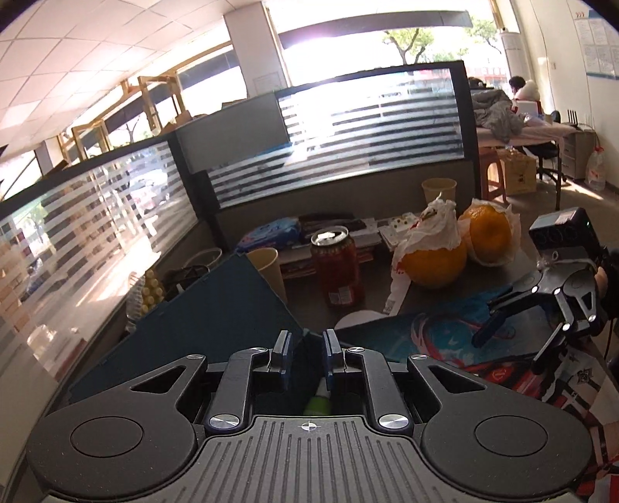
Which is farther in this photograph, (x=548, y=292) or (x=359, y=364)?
(x=548, y=292)

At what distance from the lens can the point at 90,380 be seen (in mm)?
157

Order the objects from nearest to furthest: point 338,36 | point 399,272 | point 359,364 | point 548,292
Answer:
point 359,364 < point 548,292 < point 399,272 < point 338,36

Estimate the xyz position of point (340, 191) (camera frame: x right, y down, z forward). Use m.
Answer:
(0.065, -0.163, 0.608)

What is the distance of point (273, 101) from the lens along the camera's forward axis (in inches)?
20.28

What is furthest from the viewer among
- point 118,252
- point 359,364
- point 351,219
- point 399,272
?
point 351,219

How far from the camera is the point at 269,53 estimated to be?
2.582 metres

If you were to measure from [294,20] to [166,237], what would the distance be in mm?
4144

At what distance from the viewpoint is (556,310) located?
225 millimetres

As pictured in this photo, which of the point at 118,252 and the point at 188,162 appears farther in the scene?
the point at 188,162

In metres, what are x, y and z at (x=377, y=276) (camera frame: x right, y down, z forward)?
(0.116, 0.016, 0.491)

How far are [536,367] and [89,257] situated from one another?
21.13 inches

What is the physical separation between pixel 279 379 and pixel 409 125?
1.914 ft

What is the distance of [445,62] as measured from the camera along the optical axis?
0.437m

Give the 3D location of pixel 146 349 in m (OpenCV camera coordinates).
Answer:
(-0.127, 0.064, 0.192)

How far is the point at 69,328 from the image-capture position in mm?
267

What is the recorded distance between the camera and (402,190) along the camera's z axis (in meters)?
0.590

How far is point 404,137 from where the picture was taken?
21.17 inches

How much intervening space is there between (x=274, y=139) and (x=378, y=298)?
379 mm

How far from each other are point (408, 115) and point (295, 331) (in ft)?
1.618

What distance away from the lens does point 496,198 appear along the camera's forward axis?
2.169 m

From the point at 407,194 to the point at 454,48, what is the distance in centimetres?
395.5
